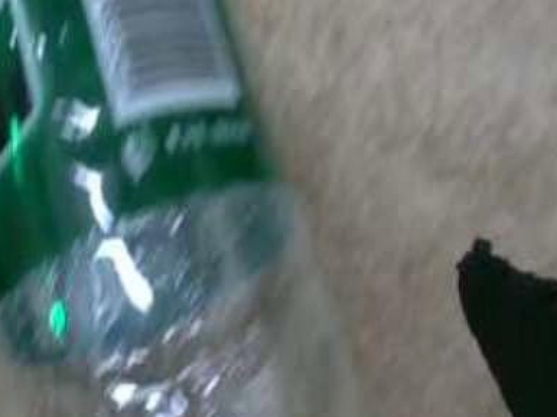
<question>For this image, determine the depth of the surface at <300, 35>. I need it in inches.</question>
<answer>Its depth is about 6.3 in.</answer>
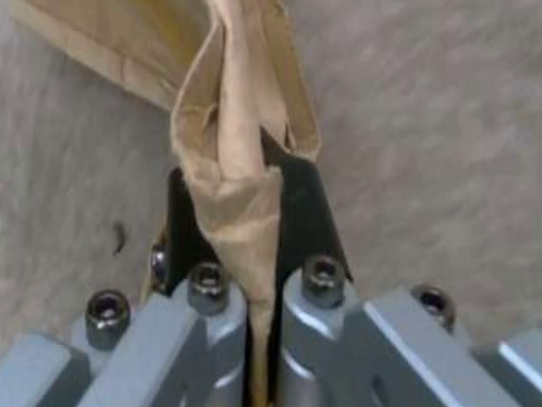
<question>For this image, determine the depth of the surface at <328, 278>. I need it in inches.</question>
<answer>Its depth is about 3.8 in.</answer>
